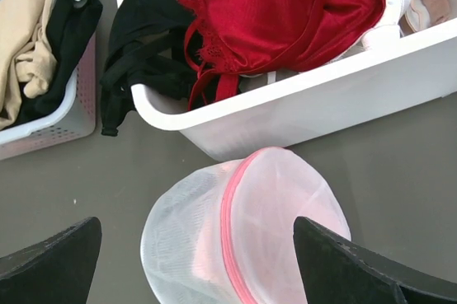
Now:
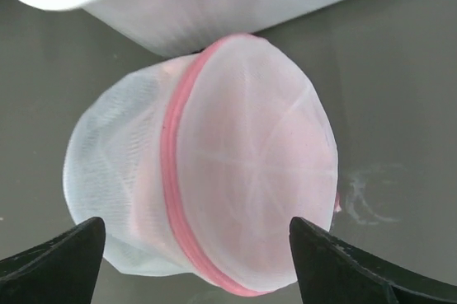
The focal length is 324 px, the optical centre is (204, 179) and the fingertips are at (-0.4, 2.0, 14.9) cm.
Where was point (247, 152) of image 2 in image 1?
[278, 225]
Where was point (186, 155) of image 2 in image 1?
[237, 218]
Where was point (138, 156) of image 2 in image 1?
[202, 220]
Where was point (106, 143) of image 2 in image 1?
[178, 212]
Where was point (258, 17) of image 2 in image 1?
[286, 138]
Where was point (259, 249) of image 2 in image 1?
[286, 295]
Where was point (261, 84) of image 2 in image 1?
[288, 179]
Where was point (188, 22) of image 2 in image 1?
[240, 139]
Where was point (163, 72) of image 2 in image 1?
[221, 169]
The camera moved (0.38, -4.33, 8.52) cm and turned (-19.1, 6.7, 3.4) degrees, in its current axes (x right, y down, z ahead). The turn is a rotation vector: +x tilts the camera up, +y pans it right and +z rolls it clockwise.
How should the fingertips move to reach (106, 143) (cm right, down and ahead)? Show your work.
Match in image 1: (178, 212)
Lens distortion: small
Without the rotation = (178, 212) rotated by (19.1, -6.7, -3.4) degrees = (137, 105)
Shift in y = 105 − 143 = -38 px
Pixels from centre = 105 − 179 = -74 px
Depth = (focal length × move down − pixels from centre × move ahead) ÷ shift = (324 × (-4.33) − (-74) × 8.52) ÷ (-38) = (-1402.92 − (-630.48)) ÷ (-38) = -772.44 ÷ (-38) = 20.3 cm
Right of the camera = (x − centre x) × depth ÷ focal length = (106 − 204) × 20.3 ÷ 324 = -6.1 cm
Down from the camera = (y − centre y) × depth ÷ focal length = (143 − 179) × 20.3 ÷ 324 = -2.3 cm
From the fingertips = (right, down, depth) − fingertips = (-6.1, -2.3, 20.3) − (-0.4, 2.0, 14.9) = (-5.7, -4.3, 5.4) cm
Between the fingers? no
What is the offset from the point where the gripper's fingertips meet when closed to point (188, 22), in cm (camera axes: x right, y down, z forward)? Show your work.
Match in image 1: (240, 139)
Lens distortion: small
Without the rotation = (240, 139) rotated by (19.1, -6.7, -3.4) degrees = (197, 19)
Shift in x = 197 − 188 = 9 px, too small to triangulate
Estimated depth ≈ 21.2 cm
Right of the camera = (x − centre x) × depth ÷ focal length = (188 − 204) × 21.2 ÷ 324 = -1.0 cm
Down from the camera = (y − centre y) × depth ÷ focal length = (22 − 179) × 21.2 ÷ 324 = -10.3 cm
From the fingertips = (right, down, depth) − fingertips = (-1.0, -10.3, 21.2) − (-0.4, 2.0, 14.9) = (-0.6, -12.3, 6.3) cm
Between the fingers? no
